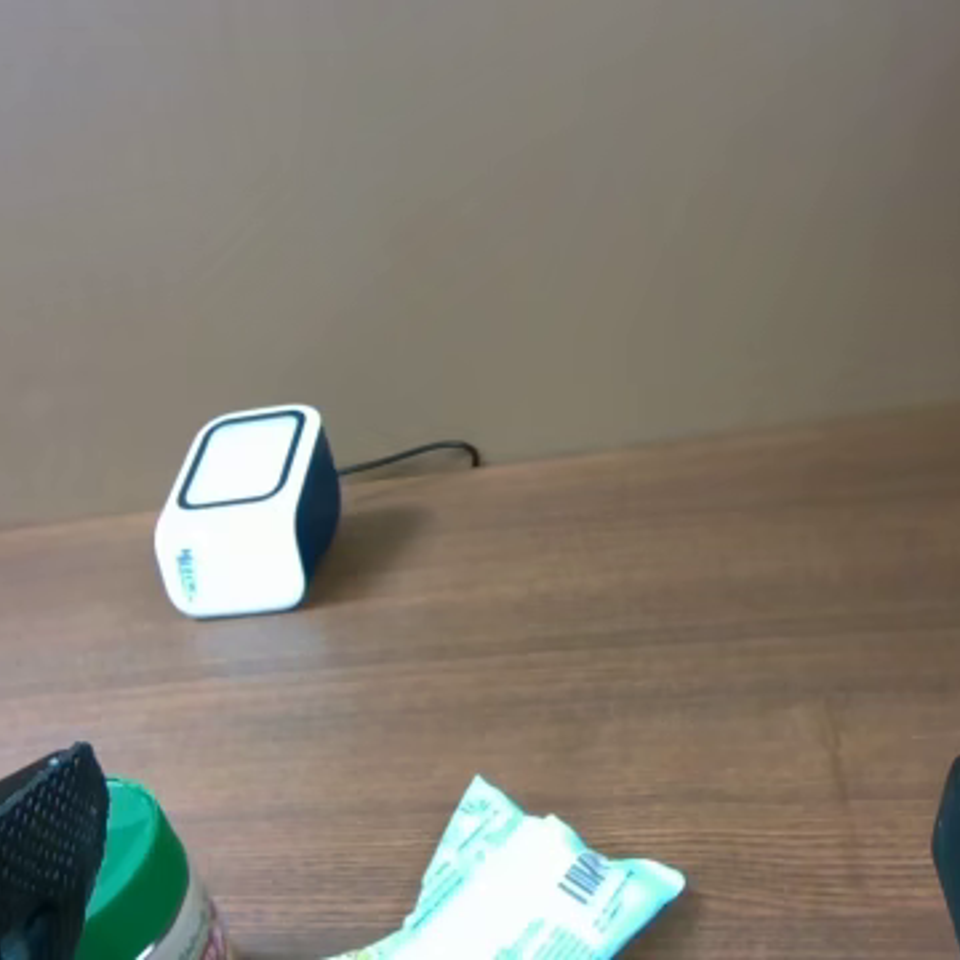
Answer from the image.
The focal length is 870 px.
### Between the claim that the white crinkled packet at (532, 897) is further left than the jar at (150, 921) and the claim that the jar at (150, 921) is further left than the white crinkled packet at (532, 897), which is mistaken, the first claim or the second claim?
The first claim.

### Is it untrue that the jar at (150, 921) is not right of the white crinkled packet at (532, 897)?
No.

